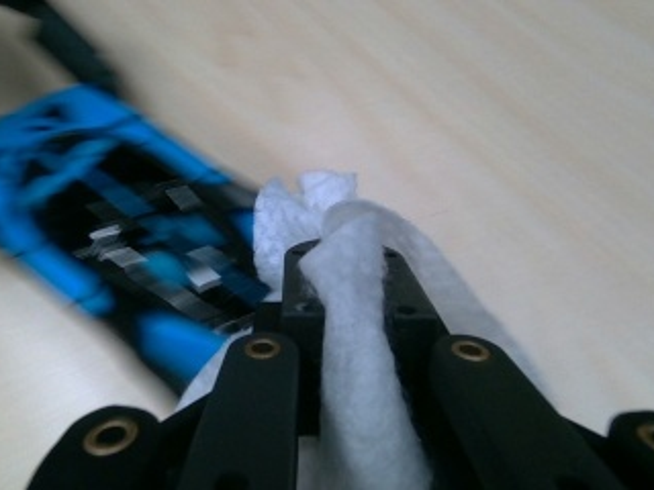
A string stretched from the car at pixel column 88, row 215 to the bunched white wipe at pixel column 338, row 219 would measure 8.5 cm.
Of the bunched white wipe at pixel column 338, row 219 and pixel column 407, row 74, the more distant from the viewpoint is pixel column 407, row 74.
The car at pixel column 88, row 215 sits 13.5 cm from the camera.
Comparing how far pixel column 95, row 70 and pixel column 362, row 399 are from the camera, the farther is pixel column 95, row 70.
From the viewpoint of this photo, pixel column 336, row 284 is 8.5 cm away.
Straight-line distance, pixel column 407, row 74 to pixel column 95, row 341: 16.7 cm.
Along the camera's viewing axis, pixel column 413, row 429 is 7.2 cm out.
